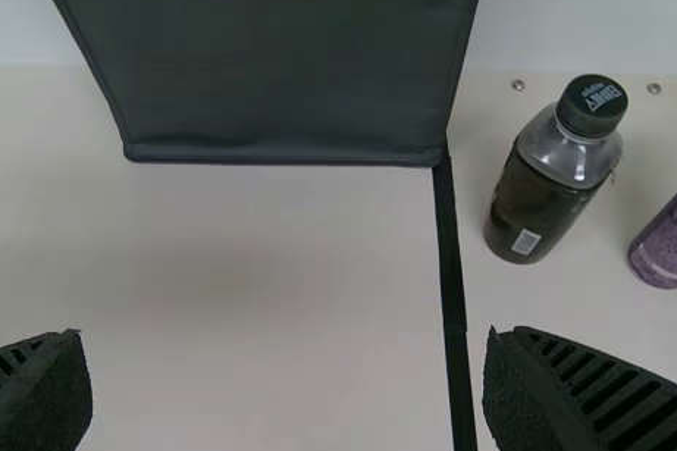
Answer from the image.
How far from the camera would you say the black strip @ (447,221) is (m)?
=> Its depth is about 0.519 m.
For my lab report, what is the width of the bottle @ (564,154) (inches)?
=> About 2.6 in, judging by the image.
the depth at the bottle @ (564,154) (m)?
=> The bottle @ (564,154) sits about 0.385 m away.
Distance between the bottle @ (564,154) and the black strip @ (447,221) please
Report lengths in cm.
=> Close to 14.5 cm.
